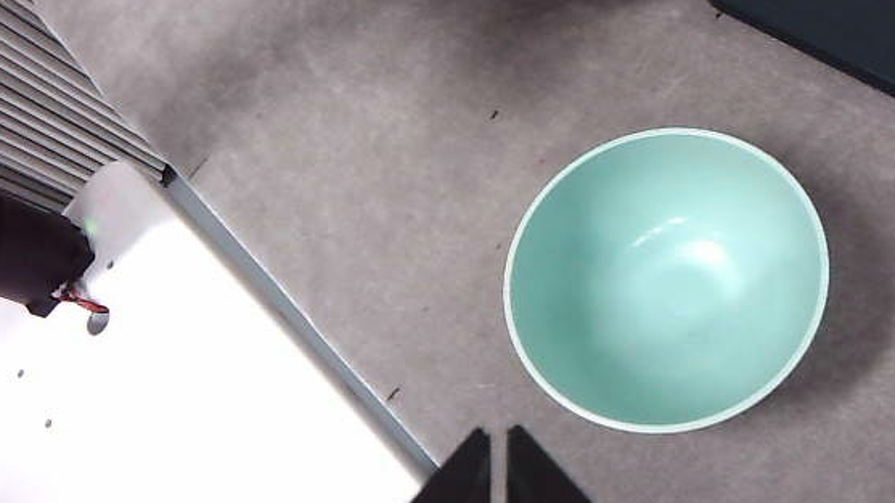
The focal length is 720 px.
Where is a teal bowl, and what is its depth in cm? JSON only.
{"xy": [666, 278], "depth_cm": 32.2}
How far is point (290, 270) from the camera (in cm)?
41.2
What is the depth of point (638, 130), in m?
0.352
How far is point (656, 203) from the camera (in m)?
0.316
